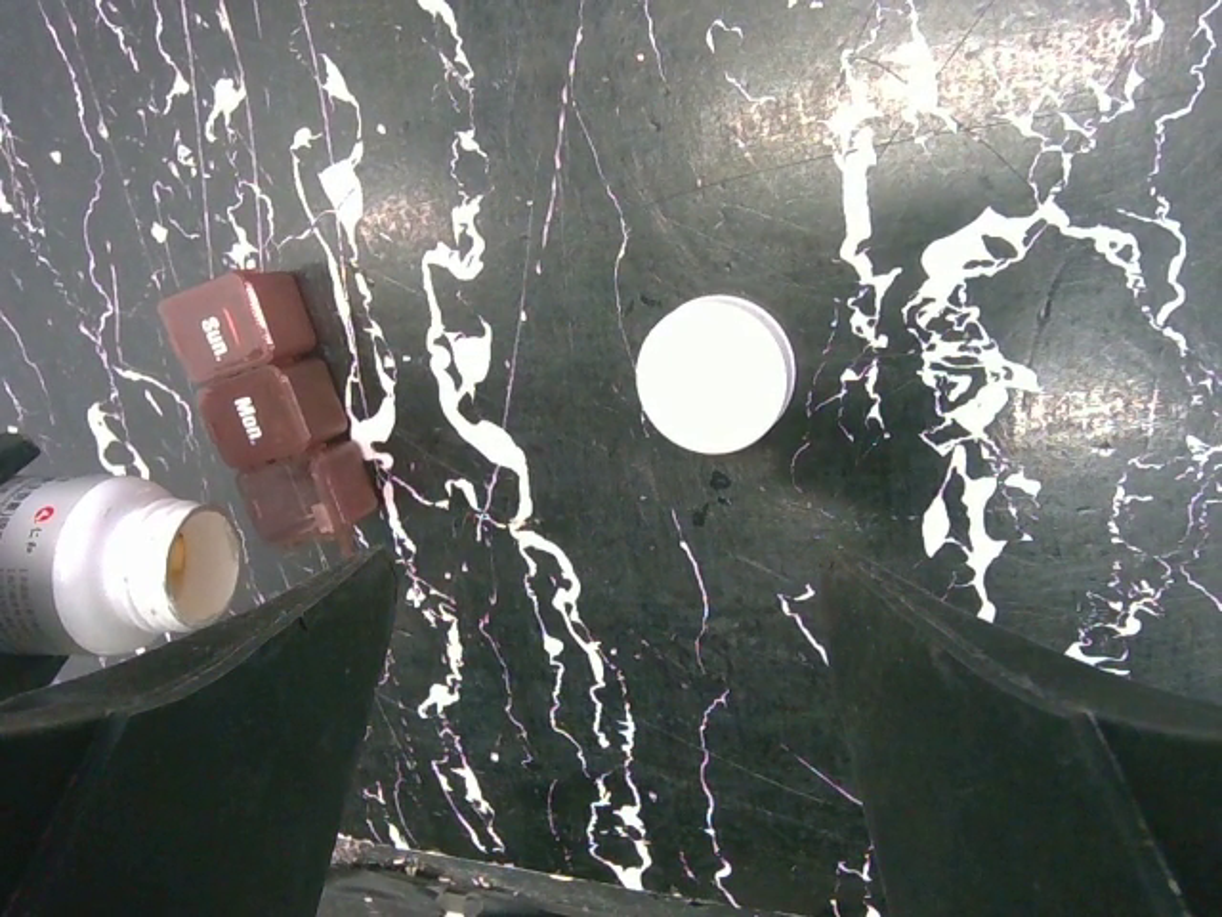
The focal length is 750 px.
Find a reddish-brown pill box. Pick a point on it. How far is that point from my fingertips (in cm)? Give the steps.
Where the fingertips would meet: at (604, 565), depth ≈ 14.9 cm
Reddish-brown pill box: at (243, 319), depth ≈ 22.2 cm
Ahead = object depth − fingertip depth = 22.2 − 14.9 = 7.3 cm
Right of the fingertips ≈ -10.9 cm
Down from the fingertips ≈ -6.3 cm
Distance = √(ahead² + right² + down²) = √(7.3² + (-10.9)² + (-6.3)²) = 14.6 cm
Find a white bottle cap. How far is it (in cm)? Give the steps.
Location: (715, 363)
Edges: (659, 430), (773, 317)
Size in the image = √((773 − 659)² + (430 − 317)²) = 161 px
Actual size ≈ 4.0 cm
Distance = focal length × actual size / size in the image = 750 × 4.0 / 161 = 18.6 cm
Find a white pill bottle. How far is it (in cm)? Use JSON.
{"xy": [117, 564], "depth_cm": 19.1}
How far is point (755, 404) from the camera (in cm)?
18.7
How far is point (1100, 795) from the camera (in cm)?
6.3
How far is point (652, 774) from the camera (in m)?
0.253
